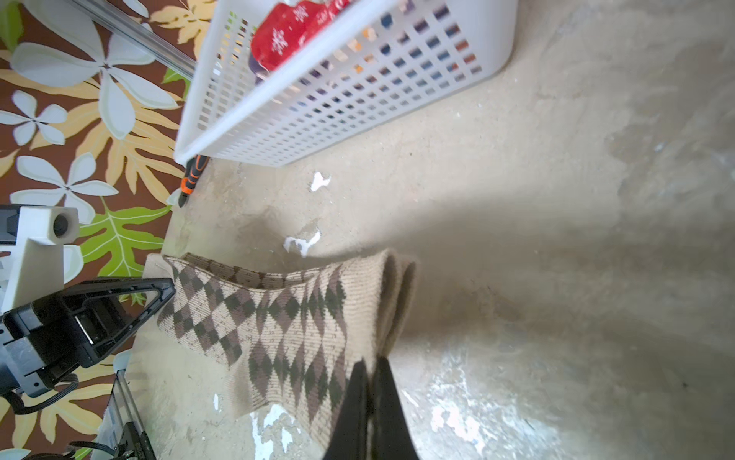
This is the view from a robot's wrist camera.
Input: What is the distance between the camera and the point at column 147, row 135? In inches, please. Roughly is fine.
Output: 25 inches, roughly.
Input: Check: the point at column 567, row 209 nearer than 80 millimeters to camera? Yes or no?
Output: no
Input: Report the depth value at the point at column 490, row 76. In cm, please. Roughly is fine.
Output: The point at column 490, row 76 sits about 18 centimeters away.
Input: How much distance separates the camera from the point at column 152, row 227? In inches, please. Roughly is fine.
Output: Its depth is about 26 inches.
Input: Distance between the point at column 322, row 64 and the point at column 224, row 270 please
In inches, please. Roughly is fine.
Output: Around 8 inches, point to point.
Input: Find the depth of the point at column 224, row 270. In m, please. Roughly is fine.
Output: That's 0.26 meters.
